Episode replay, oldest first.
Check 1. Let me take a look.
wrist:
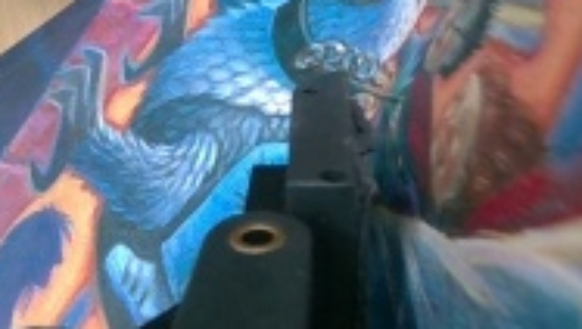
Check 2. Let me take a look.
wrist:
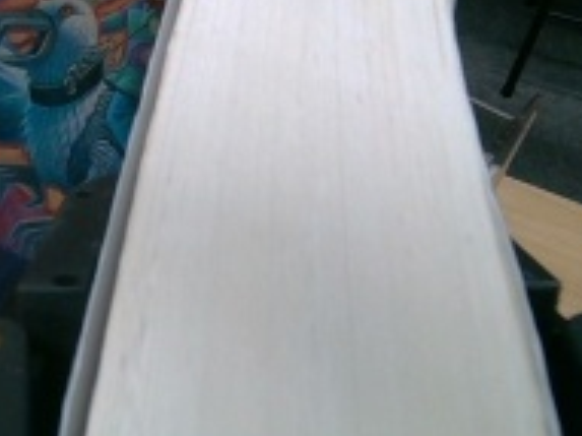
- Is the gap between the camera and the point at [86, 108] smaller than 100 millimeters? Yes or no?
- No
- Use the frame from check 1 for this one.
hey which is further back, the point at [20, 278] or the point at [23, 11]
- The point at [23, 11]
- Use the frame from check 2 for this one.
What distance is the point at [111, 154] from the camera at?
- 267 millimeters
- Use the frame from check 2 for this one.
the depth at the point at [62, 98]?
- 239 millimeters
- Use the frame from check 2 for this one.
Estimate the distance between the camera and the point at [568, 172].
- 1425 millimeters
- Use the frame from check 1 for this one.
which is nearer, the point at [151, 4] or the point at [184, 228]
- The point at [184, 228]
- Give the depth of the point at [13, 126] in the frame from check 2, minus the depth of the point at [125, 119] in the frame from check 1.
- 82 millimeters
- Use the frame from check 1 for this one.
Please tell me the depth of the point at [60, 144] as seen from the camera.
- 151 millimeters
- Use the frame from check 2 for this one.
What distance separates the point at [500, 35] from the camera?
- 1725 millimeters
